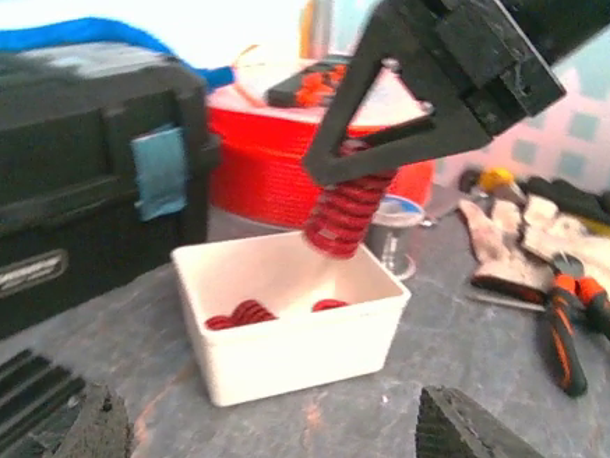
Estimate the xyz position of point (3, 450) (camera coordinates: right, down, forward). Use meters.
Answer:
(-0.178, 0.131, 0.312)

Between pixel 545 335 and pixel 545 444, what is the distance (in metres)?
0.12

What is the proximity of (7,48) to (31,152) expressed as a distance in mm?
196

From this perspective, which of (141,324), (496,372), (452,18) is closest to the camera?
(452,18)

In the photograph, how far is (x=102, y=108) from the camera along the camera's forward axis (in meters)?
0.41

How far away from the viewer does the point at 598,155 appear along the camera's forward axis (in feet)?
2.20

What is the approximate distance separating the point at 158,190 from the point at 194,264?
0.08 meters

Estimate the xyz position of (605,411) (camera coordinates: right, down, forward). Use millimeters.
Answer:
(210, 128, 385)

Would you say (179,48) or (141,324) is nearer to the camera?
(141,324)

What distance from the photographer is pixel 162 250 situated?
0.51 m

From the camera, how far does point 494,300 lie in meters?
0.49

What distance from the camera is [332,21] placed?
0.85 metres

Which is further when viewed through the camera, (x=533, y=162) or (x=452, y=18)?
(x=533, y=162)

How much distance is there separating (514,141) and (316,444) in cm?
53.5

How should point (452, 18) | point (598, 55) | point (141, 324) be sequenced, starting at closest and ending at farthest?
point (452, 18) < point (141, 324) < point (598, 55)

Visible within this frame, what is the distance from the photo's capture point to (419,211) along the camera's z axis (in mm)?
516

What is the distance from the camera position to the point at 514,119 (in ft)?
0.66

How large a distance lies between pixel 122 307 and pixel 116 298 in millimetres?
16

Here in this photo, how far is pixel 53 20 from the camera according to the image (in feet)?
1.85

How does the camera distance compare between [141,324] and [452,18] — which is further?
[141,324]

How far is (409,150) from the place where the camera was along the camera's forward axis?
223 mm

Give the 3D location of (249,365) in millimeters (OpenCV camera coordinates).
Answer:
(-34, 88, 349)
